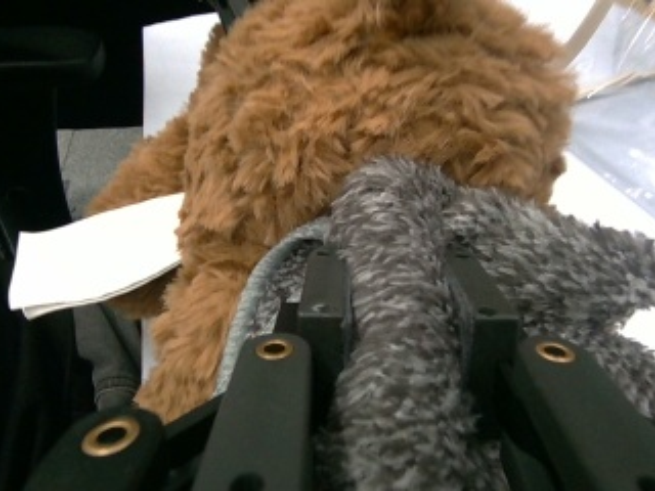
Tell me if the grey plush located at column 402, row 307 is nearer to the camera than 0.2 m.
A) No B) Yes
B)
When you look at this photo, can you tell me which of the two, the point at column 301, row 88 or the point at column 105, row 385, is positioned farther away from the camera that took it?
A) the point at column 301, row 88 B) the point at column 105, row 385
B)
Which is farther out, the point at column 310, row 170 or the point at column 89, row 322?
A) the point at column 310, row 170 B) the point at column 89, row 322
B)
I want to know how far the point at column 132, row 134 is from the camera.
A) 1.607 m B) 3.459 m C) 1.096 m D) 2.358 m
A)
